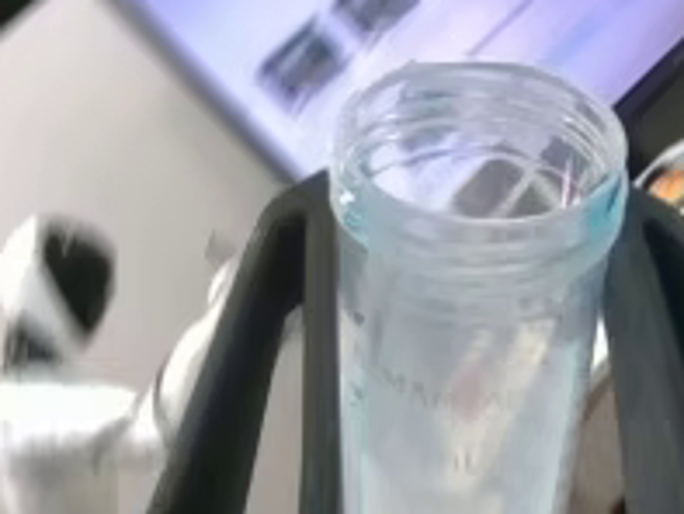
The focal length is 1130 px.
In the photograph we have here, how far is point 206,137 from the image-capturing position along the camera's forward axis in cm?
314.0

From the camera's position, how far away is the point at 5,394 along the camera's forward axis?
1.736 metres

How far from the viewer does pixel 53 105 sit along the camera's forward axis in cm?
315.5

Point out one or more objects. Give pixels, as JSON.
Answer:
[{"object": "tube", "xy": [449, 442]}]

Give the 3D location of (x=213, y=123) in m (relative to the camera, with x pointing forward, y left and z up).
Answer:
(3.149, 0.355, 0.373)

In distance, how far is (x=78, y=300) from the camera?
1.913m

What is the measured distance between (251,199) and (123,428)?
5.184ft

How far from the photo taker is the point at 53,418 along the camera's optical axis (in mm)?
1664

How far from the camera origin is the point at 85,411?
1635 mm

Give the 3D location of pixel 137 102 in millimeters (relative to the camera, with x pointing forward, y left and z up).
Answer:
(3150, 567, 430)

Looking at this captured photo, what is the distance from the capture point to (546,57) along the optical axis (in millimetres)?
2892

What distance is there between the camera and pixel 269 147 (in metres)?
2.823
